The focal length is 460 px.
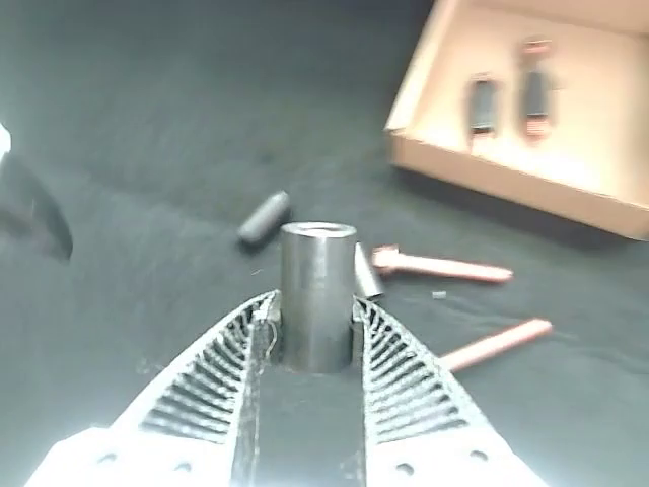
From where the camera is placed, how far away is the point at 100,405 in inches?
11.64

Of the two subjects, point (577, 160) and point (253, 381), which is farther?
point (577, 160)

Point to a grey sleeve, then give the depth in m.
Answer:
[317, 272], 0.115 m

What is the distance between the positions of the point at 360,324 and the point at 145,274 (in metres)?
0.247

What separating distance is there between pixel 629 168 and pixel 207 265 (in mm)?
279

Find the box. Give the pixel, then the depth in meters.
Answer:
(507,178), 0.278 meters

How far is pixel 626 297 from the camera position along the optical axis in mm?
264

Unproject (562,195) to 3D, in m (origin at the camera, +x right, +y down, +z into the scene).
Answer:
(0.141, -0.025, 0.272)

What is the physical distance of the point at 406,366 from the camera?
100 mm

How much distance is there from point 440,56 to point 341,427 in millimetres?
259

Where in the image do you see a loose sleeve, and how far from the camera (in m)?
(264, 218), 0.307 m

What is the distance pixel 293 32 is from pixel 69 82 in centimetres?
20.8

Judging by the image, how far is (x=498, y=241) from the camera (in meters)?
0.289

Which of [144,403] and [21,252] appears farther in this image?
[21,252]

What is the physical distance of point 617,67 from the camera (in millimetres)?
317

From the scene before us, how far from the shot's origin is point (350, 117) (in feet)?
1.134

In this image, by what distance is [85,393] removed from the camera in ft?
0.987

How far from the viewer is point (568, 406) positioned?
249 mm

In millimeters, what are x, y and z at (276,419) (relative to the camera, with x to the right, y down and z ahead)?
(-27, 107, 273)

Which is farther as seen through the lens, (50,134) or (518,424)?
(50,134)
